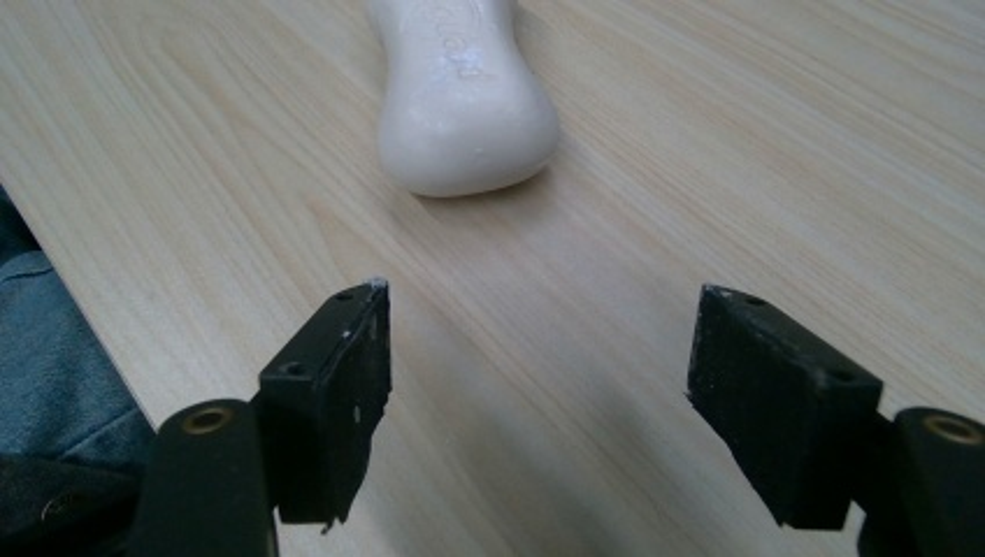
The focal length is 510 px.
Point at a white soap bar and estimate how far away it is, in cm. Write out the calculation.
Position in the image: (470, 133)
Endpoints: (387, 100), (539, 88)
Size in pixels = √((539 - 387)² + (100 - 88)²) = 152 px
Actual size ≈ 4.2 cm
Distance from the camera = focal length · actual size / size in pixels = 510 · 4.2 / 152 = 14.1 cm
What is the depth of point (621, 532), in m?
0.12
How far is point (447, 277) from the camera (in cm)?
14.4
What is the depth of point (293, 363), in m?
0.07
